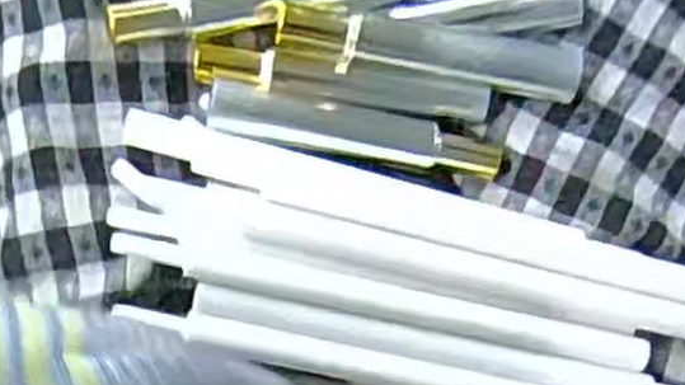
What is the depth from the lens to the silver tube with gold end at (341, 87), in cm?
27.8
